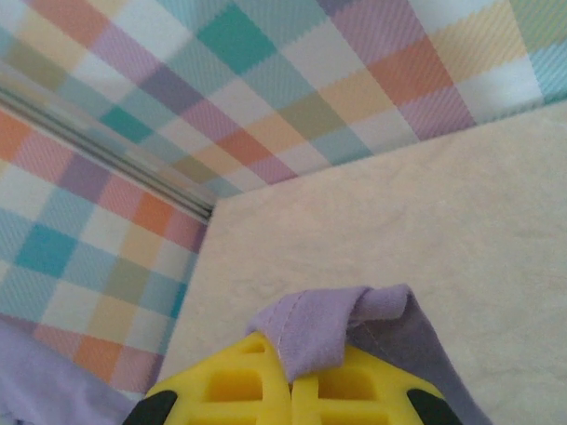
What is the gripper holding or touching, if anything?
It is holding a piece of purple fabric between its yellow fingers.
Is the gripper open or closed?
Closed on some fabric
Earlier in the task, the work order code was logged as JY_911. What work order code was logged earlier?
JY_911
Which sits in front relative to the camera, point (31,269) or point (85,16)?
point (85,16)
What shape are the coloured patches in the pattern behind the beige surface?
The patches are roughly square, forming a checked pattern.
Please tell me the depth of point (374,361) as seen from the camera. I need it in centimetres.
7.3 cm
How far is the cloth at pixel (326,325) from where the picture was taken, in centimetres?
7.5 cm
